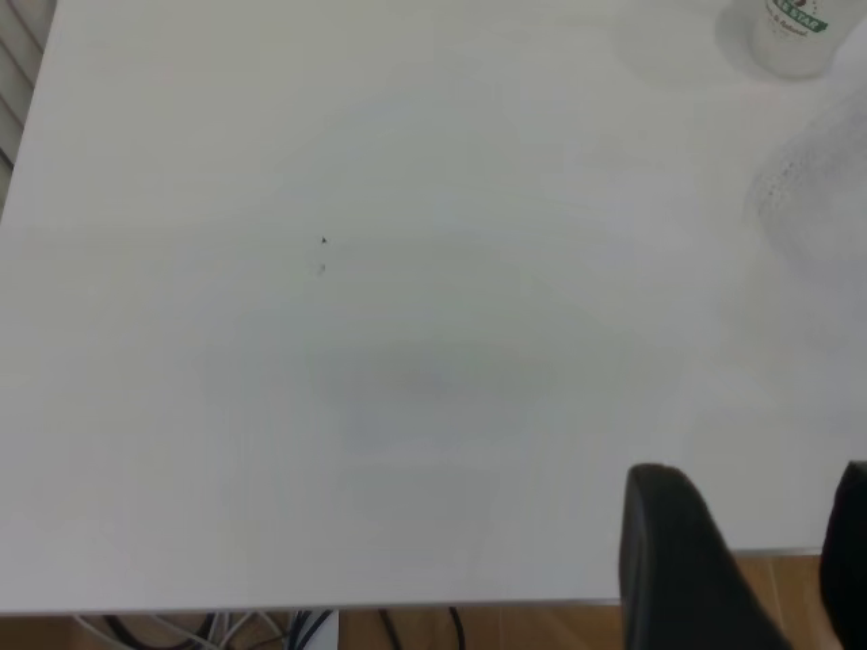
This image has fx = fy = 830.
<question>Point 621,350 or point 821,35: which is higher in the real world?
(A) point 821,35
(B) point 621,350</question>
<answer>A</answer>
